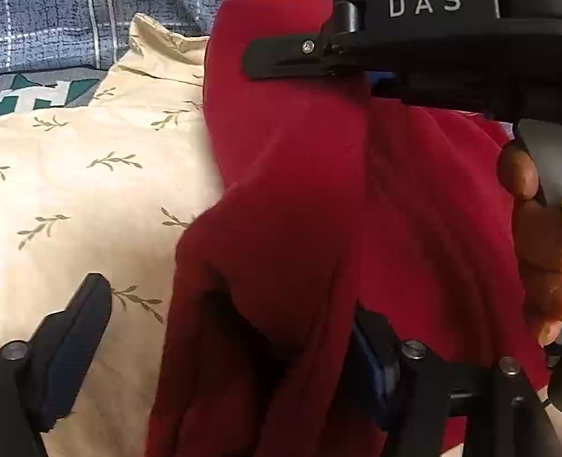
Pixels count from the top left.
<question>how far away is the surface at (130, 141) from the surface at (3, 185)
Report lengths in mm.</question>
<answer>73</answer>
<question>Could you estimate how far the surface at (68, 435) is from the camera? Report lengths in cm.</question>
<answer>9</answer>
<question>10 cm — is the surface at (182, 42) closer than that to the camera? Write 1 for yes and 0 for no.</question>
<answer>0</answer>
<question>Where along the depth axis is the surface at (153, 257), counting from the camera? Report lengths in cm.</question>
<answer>14</answer>
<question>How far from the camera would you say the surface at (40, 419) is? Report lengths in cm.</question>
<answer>5</answer>
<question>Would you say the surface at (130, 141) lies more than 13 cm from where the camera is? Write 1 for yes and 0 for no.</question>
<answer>1</answer>
